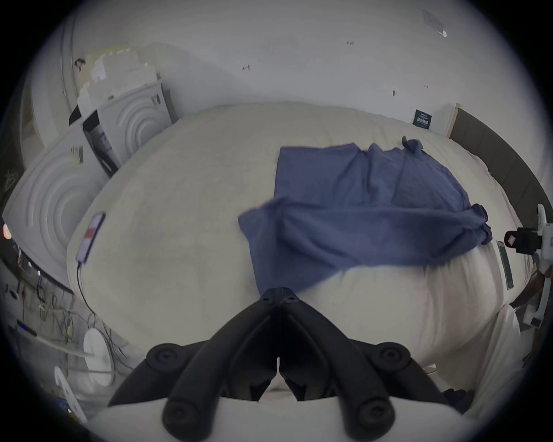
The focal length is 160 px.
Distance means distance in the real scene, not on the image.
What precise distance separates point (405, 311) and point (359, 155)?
0.34 m

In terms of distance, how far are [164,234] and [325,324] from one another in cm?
29.3

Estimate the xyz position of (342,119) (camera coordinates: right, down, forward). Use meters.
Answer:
(0.281, -0.439, 0.579)

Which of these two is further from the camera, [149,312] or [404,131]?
[404,131]

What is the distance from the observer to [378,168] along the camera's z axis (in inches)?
11.96

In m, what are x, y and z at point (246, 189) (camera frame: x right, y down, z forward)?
(-0.058, -0.062, 0.305)

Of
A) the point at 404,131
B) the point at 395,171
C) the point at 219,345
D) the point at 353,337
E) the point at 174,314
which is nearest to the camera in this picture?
the point at 219,345

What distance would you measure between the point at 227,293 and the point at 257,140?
41.1cm

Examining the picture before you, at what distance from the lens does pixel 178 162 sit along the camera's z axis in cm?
40.3

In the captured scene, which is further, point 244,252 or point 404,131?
point 404,131

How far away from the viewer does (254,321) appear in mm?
72

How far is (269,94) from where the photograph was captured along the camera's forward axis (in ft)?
2.81

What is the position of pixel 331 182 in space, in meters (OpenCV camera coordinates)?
(0.104, -0.074, 0.293)

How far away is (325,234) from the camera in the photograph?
0.727ft

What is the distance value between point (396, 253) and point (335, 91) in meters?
1.07

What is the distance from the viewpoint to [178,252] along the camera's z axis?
228 mm

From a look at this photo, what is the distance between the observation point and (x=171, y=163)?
1.329 ft

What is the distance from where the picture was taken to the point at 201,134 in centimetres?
52.5

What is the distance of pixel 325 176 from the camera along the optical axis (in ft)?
1.00

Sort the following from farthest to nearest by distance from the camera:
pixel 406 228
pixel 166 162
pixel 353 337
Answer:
pixel 166 162 > pixel 406 228 > pixel 353 337

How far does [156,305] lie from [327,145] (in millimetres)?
508

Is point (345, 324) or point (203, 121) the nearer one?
point (345, 324)

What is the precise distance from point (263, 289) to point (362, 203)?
0.706 feet
